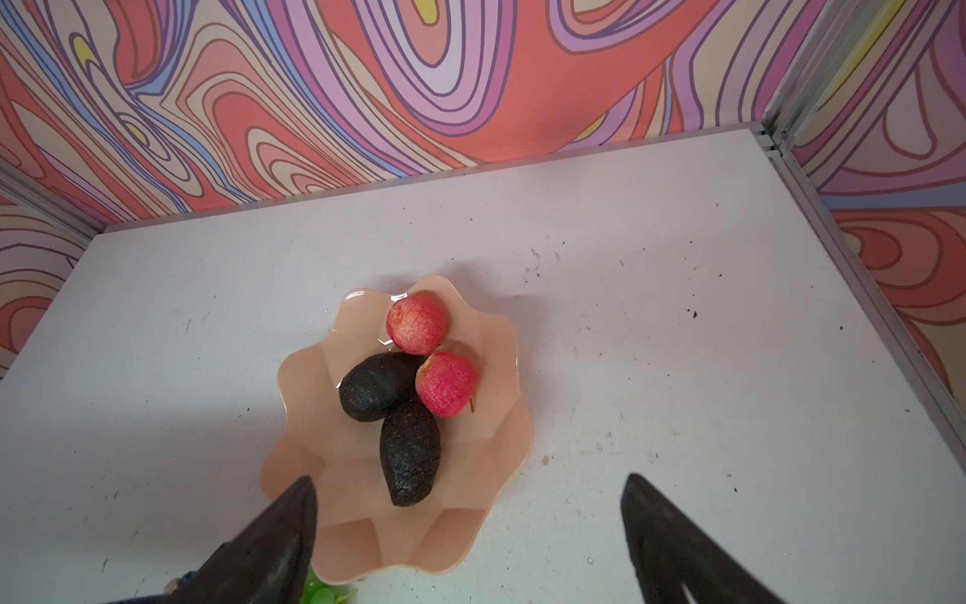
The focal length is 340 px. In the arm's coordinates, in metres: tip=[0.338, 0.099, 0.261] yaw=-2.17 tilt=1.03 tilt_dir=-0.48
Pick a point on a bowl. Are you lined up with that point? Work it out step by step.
Bowl: at (471, 539)
Going straight down, the gripper lands at: (518, 512)
Offset right in the image ≈ -0.032 m
Offset up in the image ≈ -0.016 m
Image right, in the arm's axes = (cos(yaw), sin(yaw)) = (cos(-2.17), sin(-2.17)) = (-0.564, -0.826)
Image up, in the arm's axes = (-sin(yaw), cos(yaw)) = (0.826, -0.564)
Move = offset right * image right + offset up * image up = -0.032 * (-0.564, -0.826) + (-0.016) * (0.826, -0.564) = (0.005, 0.035) m
New position = tip + move = (0.338, 0.099) + (0.005, 0.035) = (0.343, 0.134) m
Distance to move = sqrt(0.005^2 + 0.035^2) = 0.035 m
Lined up (within 0.02 m)? 0.035 >= 0.02, so no
